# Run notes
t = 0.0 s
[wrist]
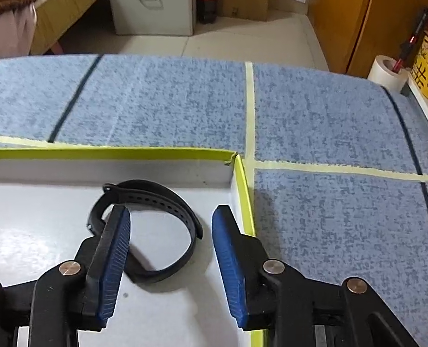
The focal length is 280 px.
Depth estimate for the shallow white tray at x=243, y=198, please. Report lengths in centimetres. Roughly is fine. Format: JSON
{"estimate_cm": 15}
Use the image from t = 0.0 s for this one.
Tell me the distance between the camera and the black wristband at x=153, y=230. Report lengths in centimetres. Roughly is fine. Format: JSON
{"estimate_cm": 17}
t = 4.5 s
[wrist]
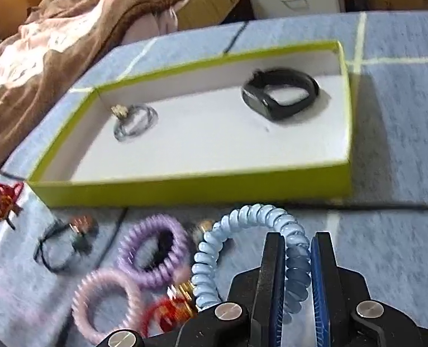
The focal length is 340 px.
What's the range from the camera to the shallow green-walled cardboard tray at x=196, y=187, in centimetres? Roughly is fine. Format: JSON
{"estimate_cm": 22}
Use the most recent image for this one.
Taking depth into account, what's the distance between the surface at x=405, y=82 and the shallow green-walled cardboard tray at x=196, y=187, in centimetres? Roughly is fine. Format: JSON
{"estimate_cm": 19}
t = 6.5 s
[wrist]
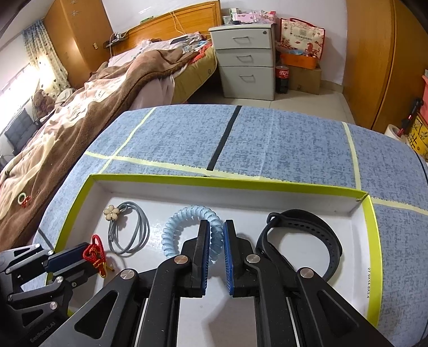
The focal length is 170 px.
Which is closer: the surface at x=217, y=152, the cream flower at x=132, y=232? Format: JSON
{"estimate": "cream flower at x=132, y=232"}
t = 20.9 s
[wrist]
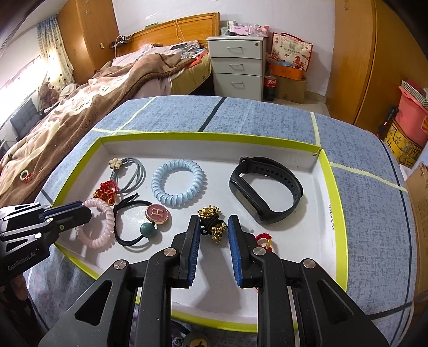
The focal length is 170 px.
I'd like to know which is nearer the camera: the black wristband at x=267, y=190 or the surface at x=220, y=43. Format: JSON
{"estimate": "black wristband at x=267, y=190"}
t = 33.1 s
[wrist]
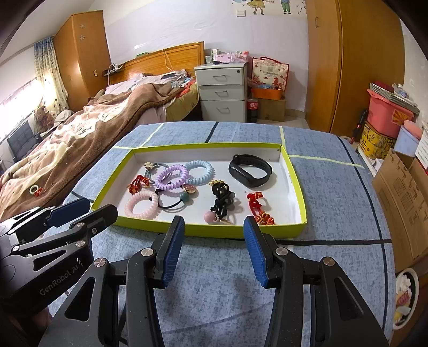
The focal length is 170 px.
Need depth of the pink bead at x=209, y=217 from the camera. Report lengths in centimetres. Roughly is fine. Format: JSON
{"estimate_cm": 19}
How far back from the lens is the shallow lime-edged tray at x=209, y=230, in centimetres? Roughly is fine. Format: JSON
{"estimate_cm": 17}
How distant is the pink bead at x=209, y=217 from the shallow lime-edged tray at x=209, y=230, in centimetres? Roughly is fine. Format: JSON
{"estimate_cm": 2}
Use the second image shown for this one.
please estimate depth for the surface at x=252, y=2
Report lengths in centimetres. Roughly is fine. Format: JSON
{"estimate_cm": 136}
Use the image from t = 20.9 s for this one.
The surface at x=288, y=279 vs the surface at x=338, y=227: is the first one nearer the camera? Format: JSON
{"estimate": true}
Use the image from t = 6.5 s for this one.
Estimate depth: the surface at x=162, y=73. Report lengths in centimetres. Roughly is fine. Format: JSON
{"estimate_cm": 70}
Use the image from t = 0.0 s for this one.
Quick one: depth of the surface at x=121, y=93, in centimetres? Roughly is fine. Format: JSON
{"estimate_cm": 23}
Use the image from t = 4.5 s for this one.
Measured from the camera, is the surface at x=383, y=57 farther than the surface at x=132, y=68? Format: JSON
{"estimate": false}
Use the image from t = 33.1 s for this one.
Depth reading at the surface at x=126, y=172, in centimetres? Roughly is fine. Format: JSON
{"estimate_cm": 28}
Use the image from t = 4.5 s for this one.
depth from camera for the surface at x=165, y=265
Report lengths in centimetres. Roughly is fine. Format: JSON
{"estimate_cm": 20}
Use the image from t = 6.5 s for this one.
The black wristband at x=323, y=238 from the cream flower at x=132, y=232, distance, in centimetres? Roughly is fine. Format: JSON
{"estimate_cm": 17}
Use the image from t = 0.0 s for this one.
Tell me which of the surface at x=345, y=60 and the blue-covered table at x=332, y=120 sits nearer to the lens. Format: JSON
{"estimate": "blue-covered table at x=332, y=120"}
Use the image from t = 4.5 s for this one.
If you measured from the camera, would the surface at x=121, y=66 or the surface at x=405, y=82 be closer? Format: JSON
{"estimate": "surface at x=405, y=82"}
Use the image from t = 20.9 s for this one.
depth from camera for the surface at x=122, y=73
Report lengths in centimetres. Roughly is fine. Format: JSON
{"estimate_cm": 98}
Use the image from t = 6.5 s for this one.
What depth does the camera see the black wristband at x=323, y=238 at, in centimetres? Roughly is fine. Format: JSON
{"estimate_cm": 11}
